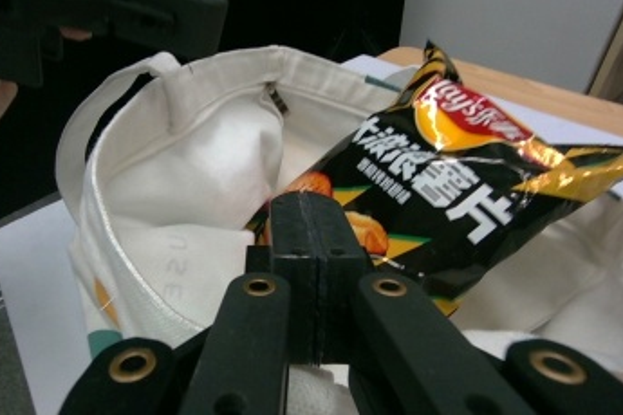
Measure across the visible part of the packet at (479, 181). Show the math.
Physical span ≈ 10.0 cm
Opposite edges: (396, 99), (534, 235)
Span in pixels = √((534 - 396)² + (235 - 99)²) = 194 px
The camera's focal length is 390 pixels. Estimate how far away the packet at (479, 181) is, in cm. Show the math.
Distance = focal length · physical span / span in pixels = 390 · 10.0 / 194 = 20.1 cm
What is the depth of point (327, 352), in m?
0.078
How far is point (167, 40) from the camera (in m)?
0.154
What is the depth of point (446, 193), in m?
0.181
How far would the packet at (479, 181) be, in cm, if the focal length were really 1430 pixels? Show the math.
Distance = focal length · physical span / span in pixels = 1430 · 10.0 / 194 = 73.7 cm
